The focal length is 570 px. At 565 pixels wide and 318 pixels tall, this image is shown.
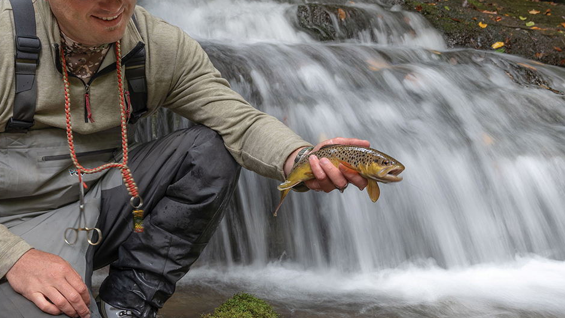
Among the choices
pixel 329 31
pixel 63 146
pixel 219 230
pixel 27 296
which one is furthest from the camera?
pixel 329 31

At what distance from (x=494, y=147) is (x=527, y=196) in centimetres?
49

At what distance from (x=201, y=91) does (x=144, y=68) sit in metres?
0.29

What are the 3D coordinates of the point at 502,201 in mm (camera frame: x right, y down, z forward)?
(1561, 298, 4142)

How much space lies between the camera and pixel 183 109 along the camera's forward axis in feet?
8.41

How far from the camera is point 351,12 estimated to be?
6905 millimetres

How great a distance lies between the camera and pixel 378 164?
175 centimetres

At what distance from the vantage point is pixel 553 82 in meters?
5.89

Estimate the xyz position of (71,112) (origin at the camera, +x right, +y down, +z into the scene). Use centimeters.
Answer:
(-83, -18, 221)

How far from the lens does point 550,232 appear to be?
4041mm

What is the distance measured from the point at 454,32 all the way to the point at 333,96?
10.1ft

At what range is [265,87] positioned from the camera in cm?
451

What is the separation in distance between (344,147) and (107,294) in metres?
1.23

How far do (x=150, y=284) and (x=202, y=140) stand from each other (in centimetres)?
64

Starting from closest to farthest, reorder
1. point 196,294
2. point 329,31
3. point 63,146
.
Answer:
point 63,146, point 196,294, point 329,31

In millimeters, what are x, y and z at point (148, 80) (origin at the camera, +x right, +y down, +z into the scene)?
(-565, -329, 2385)

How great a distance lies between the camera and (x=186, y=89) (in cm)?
250

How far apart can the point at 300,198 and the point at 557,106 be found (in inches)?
113

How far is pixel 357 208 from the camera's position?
3894 millimetres

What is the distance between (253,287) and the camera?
329 centimetres

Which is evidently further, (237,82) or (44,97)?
(237,82)

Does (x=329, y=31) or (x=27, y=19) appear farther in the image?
(x=329, y=31)

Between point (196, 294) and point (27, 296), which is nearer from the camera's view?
point (27, 296)
